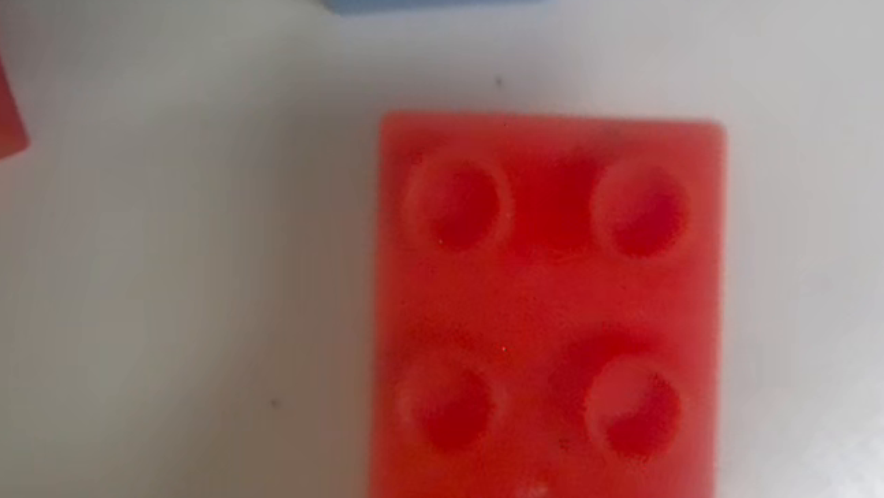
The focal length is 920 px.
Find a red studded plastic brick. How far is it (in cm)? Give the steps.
Location: (551, 226)
Opposite edges: (370, 484), (711, 496)
Apparent size = sqrt((711 - 370)^2 + (496 - 484)^2) = 341 px
Physical size ≈ 3.1 cm
Distance from the camera = focal length * physical size / apparent size = 920 * 3.1 / 341 = 8.4 cm
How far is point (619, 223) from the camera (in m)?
0.09
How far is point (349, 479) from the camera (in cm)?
12.4
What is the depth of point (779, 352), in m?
0.13
